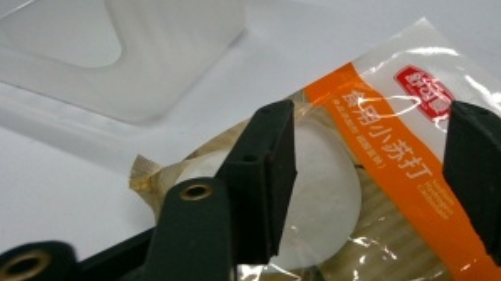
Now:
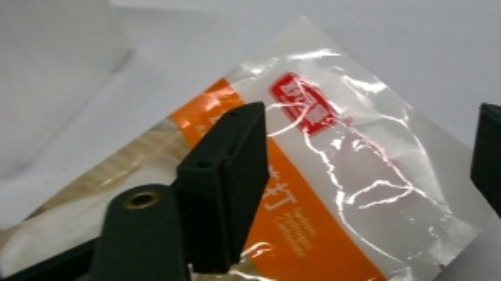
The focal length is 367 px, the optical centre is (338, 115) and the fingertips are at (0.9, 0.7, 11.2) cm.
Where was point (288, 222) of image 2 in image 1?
[429, 190]
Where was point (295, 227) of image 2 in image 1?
[435, 195]
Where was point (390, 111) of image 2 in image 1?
out of view
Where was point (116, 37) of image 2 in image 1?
[238, 18]
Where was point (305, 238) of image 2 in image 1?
[445, 204]
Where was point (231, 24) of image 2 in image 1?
[335, 18]
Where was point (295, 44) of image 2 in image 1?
[415, 41]
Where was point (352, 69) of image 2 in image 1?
[471, 69]
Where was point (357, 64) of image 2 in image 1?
[475, 65]
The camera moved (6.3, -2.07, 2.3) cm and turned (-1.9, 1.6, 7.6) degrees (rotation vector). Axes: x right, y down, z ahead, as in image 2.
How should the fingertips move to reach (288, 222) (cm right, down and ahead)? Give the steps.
Match in image 1: (429, 190)
Lens distortion: small
Corrected for the turn = (429, 190) rotated by (1.9, -1.6, -7.6) degrees = (426, 165)
Disparity in x = 426 - 288 = 138 px
Pixels from centre = 426 - 338 = 88 px
Depth = (focal length · move right - pixels from centre · move ahead) / disparity = (367 · 6.3 - 88 · 2.3) / 138 = (2312.1 - 202.4) / 138 = 2109.7 / 138 = 15.3 cm
Right of the camera = (x - centre x) · depth / focal length = (288 - 338) · 15.3 / 367 = -2.1 cm
Down from the camera = (y - centre y) · depth / focal length = (222 - 115) · 15.3 / 367 = 4.5 cm
Offset = (right, down, depth) - fingertips = (-2.1, 4.5, 15.3) - (0.9, 0.7, 11.2) = (-3.0, 3.8, 4.1) cm
Between the fingers? no
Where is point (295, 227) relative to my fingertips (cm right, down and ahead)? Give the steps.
Match in image 1: (435, 195)
Lens distortion: small
Corrected for the turn = (435, 195) rotated by (1.9, -1.6, -7.6) degrees = (432, 169)
Disparity in x = 432 - 295 = 137 px
Pixels from centre = 432 - 338 = 94 px
Depth = (focal length · move right - pixels from centre · move ahead) / disparity = (367 · 6.3 - 94 · 2.3) / 137 = (2312.1 - 216.2) / 137 = 2095.9 / 137 = 15.3 cm
Right of the camera = (x - centre x) · depth / focal length = (295 - 338) · 15.3 / 367 = -1.8 cm
Down from the camera = (y - centre y) · depth / focal length = (227 - 115) · 15.3 / 367 = 4.7 cm
Offset = (right, down, depth) - fingertips = (-1.8, 4.7, 15.3) - (0.9, 0.7, 11.2) = (-2.7, 4.0, 4.1) cm
Between the fingers? no
